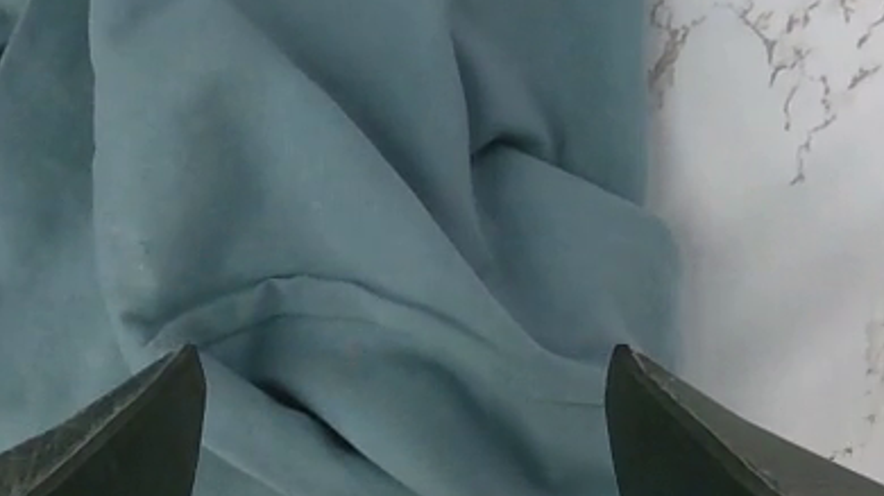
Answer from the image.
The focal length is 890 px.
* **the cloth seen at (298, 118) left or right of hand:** left
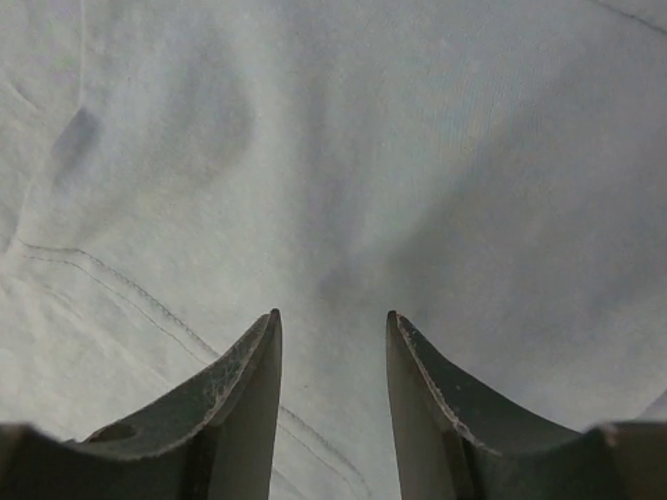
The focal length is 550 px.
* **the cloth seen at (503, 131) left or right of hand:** right
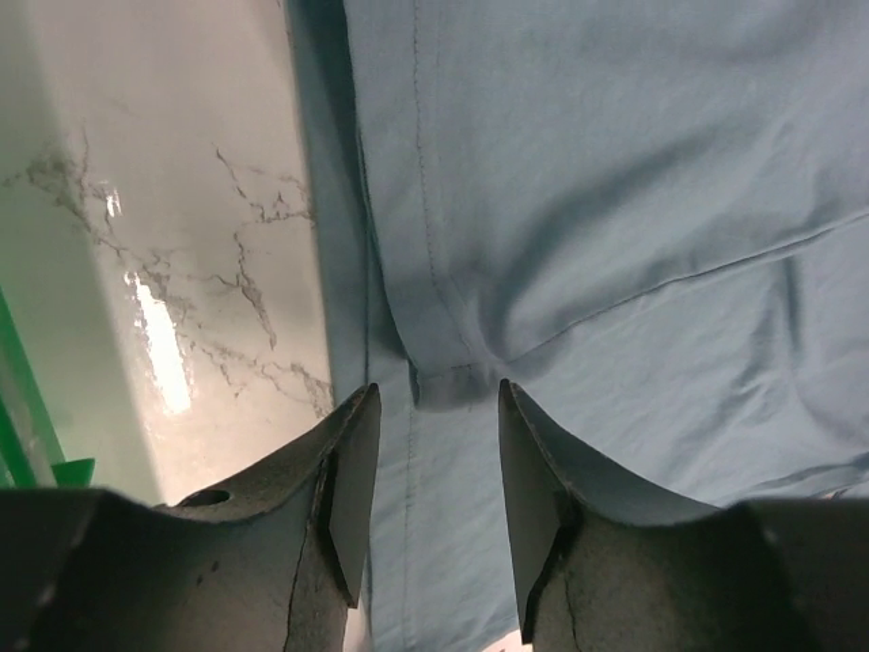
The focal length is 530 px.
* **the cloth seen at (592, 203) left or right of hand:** right
